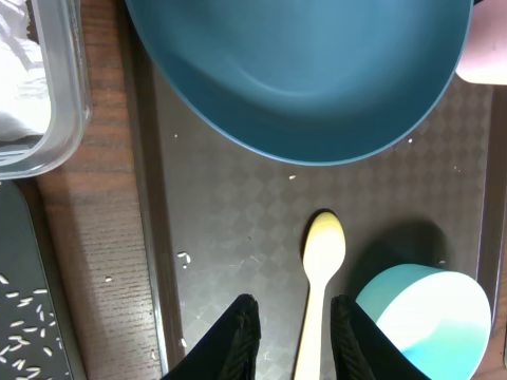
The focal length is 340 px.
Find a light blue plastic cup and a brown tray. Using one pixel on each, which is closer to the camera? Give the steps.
Light blue plastic cup: at (426, 304), depth ≈ 30.6 cm
Brown tray: at (230, 202), depth ≈ 23.1 cm
Depths: 23.1 < 30.6
Closer: brown tray
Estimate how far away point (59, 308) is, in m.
0.205
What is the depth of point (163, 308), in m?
0.228
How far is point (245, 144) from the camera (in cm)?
17.8
